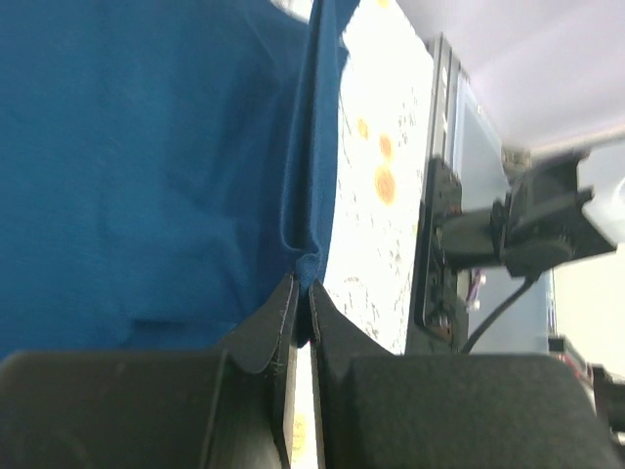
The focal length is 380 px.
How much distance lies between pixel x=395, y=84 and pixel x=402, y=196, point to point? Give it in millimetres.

distance from pixel x=395, y=84 to pixel x=402, y=196 is roughly 123 mm

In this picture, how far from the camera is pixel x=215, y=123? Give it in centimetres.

From where the picture was taken, pixel x=215, y=123 is about 21.0 cm away.

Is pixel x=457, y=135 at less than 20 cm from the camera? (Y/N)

N

